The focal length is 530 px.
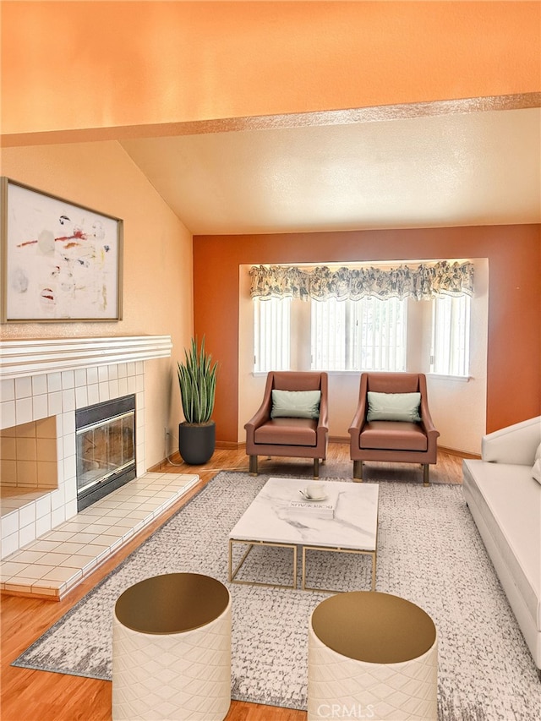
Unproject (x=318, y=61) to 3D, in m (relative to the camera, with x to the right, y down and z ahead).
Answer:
(0.17, -1.07, 1.90)

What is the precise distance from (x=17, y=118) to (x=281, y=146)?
2605 millimetres

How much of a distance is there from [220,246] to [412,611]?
4880 mm

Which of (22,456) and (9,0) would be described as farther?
(22,456)

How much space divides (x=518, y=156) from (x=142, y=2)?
3.41 meters

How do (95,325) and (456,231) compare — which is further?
(456,231)

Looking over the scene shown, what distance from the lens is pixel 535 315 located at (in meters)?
5.35

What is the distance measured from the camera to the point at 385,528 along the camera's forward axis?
3768 millimetres

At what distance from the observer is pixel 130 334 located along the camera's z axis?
4641 mm

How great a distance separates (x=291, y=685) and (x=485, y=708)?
0.73 metres

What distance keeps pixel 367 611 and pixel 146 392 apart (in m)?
3.50

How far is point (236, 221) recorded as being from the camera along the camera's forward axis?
18.7 feet

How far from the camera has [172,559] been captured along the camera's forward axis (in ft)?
10.6

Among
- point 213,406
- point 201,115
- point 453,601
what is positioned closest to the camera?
point 201,115

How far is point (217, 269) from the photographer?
614cm

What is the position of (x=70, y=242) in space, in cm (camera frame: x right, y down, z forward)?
(-139, -82, 371)

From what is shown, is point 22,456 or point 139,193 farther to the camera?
point 139,193

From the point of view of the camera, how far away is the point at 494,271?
5445mm

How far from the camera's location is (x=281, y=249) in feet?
19.6

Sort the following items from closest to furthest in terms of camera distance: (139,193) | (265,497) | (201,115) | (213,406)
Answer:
(201,115), (265,497), (139,193), (213,406)

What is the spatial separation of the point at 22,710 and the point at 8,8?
271 cm

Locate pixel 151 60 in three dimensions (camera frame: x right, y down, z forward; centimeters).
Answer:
(-45, -115, 204)

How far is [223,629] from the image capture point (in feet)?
6.20
